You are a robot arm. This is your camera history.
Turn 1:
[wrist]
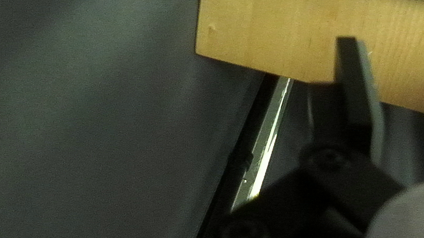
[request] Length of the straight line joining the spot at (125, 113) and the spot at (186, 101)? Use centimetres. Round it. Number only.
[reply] 12
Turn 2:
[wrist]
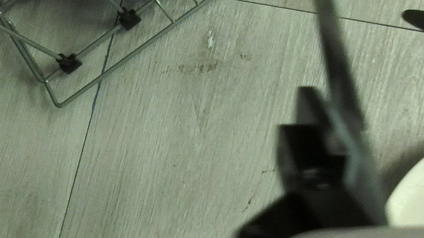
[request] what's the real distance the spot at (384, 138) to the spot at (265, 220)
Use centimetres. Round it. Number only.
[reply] 32
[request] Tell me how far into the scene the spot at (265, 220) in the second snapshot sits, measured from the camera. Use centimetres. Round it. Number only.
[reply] 11
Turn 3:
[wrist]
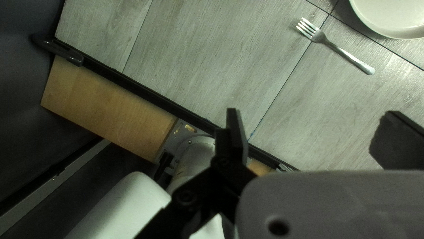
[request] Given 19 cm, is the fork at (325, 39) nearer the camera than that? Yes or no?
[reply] no
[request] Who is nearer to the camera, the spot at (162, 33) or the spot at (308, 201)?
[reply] spot at (308, 201)
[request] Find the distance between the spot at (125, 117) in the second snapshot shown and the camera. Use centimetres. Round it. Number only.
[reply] 44
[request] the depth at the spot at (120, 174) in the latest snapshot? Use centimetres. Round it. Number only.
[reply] 78
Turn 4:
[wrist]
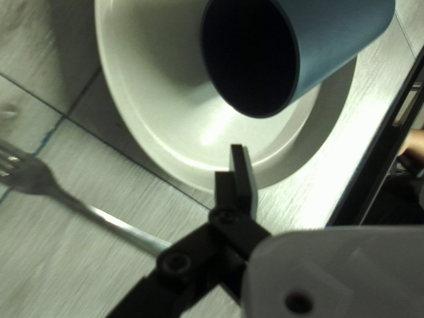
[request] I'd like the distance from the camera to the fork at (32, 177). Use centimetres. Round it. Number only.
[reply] 21
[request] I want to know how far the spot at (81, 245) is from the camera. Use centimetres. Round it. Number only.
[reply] 24
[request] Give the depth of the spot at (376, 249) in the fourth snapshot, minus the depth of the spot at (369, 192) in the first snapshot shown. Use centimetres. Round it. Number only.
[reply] -2
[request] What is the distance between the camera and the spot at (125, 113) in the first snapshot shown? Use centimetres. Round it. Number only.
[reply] 47
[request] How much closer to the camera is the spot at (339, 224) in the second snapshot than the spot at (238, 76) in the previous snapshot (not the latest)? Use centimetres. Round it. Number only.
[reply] 39
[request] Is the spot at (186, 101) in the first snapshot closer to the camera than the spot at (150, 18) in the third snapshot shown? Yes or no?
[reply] no
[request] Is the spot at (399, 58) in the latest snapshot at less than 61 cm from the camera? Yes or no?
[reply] yes
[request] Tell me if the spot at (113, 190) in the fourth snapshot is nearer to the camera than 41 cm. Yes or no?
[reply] yes
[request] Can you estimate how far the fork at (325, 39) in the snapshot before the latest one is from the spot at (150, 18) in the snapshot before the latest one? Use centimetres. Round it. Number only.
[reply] 34
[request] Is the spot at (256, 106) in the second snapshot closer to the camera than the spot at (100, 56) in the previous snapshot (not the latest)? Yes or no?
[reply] yes
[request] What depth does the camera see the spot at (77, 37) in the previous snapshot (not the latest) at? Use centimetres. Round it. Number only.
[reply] 49
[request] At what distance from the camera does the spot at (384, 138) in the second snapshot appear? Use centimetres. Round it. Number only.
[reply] 40
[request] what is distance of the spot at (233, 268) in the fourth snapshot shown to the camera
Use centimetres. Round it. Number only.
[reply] 11
